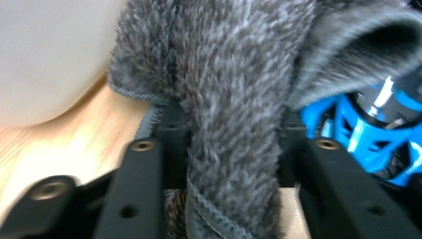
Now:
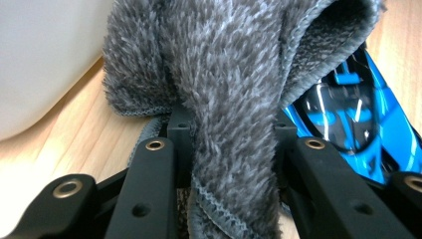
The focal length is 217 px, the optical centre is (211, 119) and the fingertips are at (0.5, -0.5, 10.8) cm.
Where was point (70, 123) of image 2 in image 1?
[99, 111]
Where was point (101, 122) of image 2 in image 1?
[127, 112]
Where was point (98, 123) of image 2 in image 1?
[124, 113]
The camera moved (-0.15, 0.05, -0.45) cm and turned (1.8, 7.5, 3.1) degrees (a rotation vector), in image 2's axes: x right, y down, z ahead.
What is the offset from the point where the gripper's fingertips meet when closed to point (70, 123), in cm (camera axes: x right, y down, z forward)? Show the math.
In image 1: (99, 111)
Lens distortion: small, but the shift is too small to rely on once the turn is undone
Depth ≈ 11.4 cm
Right of the camera = (x - centre x) · depth / focal length = (70 - 211) · 11.4 / 217 = -7.4 cm
Down from the camera = (y - centre y) · depth / focal length = (123 - 119) · 11.4 / 217 = 0.2 cm
Offset = (right, down, depth) - fingertips = (-7.4, 0.2, 11.4) - (0.5, -0.5, 10.8) = (-7.9, 0.7, 0.6) cm
Between the fingers? no
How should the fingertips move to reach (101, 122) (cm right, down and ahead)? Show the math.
In image 1: (127, 112)
Lens distortion: small
Without the rotation = (127, 112) rotated by (-1.8, -7.5, -3.1) degrees = (92, 124)
Disparity in x = 92 - 101 = -9 px, too small to triangulate
Depth ≈ 11.6 cm
Right of the camera = (x - centre x) · depth / focal length = (101 - 211) · 11.6 / 217 = -5.9 cm
Down from the camera = (y - centre y) · depth / focal length = (122 - 119) · 11.6 / 217 = 0.2 cm
Offset = (right, down, depth) - fingertips = (-5.9, 0.2, 11.6) - (0.5, -0.5, 10.8) = (-6.4, 0.7, 0.8) cm
Between the fingers? no
